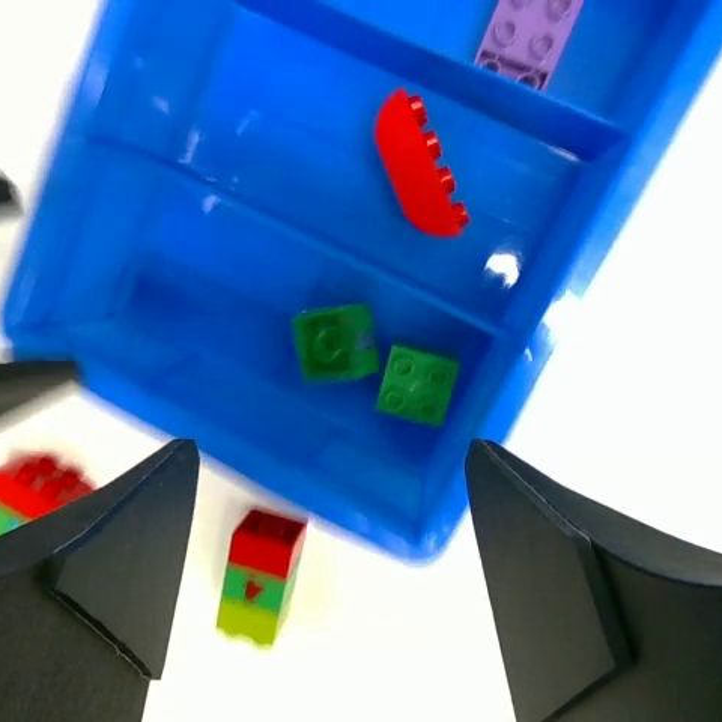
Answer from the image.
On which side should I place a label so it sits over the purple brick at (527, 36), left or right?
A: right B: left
A: right
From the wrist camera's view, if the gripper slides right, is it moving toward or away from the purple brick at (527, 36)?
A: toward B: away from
A: toward
